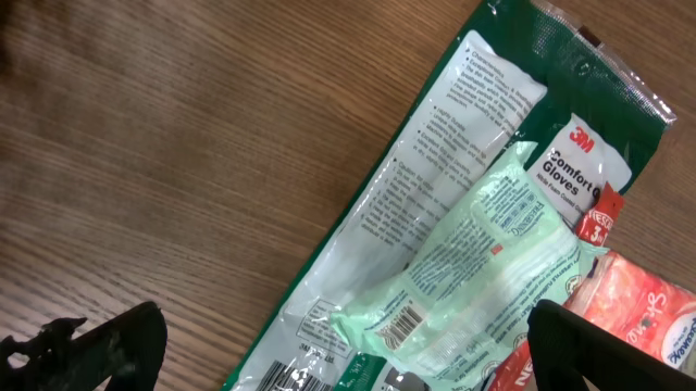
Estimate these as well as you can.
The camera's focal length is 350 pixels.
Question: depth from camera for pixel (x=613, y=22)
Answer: The distance between the lens and pixel (x=613, y=22) is 205 millimeters.

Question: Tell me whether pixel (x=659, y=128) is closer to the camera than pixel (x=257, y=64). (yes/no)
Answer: No

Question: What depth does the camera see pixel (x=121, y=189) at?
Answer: In this image, the depth of pixel (x=121, y=189) is roughly 177 millimeters.

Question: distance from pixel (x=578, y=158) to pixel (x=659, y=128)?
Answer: The vector from pixel (x=578, y=158) to pixel (x=659, y=128) has a length of 68 millimeters.

